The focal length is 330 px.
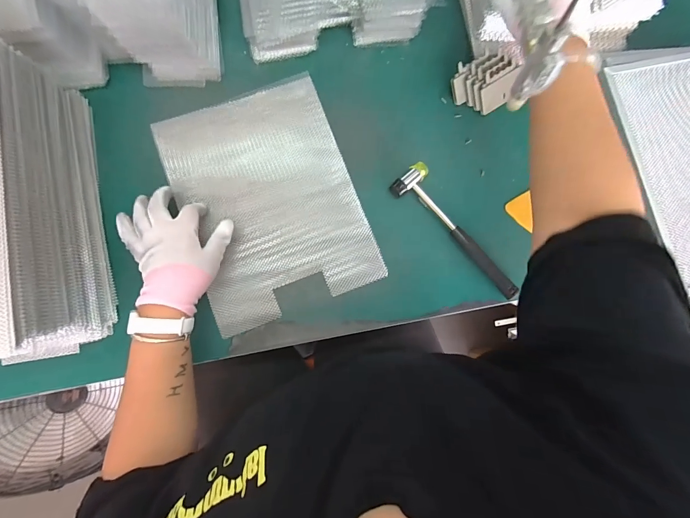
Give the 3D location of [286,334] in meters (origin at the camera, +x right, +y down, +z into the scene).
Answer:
(-0.083, 0.105, 0.464)

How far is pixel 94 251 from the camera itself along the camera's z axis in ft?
1.458

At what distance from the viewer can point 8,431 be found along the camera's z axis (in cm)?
75.2

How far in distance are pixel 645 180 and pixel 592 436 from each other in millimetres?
432

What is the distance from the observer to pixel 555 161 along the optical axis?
350 mm

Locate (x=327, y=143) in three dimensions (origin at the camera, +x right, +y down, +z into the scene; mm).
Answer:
(-27, -174, 501)

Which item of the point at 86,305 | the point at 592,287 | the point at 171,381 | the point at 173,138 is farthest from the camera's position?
the point at 173,138

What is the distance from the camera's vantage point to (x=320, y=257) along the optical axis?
482mm

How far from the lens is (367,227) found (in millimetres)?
488

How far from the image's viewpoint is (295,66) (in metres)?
0.527

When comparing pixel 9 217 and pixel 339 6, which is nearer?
pixel 9 217

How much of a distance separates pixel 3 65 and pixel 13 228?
0.185m

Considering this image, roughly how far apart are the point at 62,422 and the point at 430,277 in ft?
3.182

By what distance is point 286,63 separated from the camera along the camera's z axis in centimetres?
52.6

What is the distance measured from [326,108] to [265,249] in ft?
0.836

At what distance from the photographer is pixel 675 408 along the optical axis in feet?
0.609

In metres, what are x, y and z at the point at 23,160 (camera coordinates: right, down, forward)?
(-0.355, -0.109, 0.365)

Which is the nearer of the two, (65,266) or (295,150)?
(65,266)

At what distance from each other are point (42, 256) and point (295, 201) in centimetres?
30.2

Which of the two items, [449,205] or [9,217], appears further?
[449,205]

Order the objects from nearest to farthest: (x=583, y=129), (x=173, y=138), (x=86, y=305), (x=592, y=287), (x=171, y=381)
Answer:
(x=592, y=287) → (x=583, y=129) → (x=171, y=381) → (x=86, y=305) → (x=173, y=138)

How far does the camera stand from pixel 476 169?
524mm

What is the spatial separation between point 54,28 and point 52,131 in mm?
134
